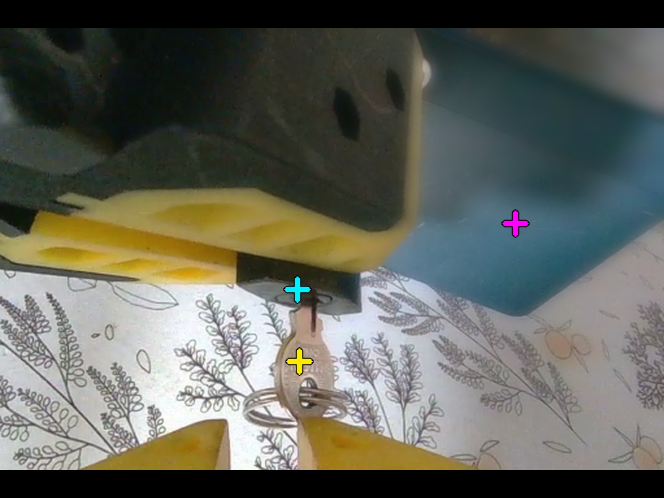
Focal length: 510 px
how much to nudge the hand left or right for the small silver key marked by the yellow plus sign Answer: 0.6 cm right
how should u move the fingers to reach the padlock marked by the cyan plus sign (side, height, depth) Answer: 0.6 cm right; 2.7 cm up; 1.0 cm forward
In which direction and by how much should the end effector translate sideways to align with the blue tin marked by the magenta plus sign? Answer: 6.8 cm right
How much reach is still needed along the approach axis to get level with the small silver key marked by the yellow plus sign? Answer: 0.6 cm
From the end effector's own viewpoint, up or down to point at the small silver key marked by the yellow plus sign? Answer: Up
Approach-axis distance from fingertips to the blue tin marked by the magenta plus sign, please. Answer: 5.6 cm
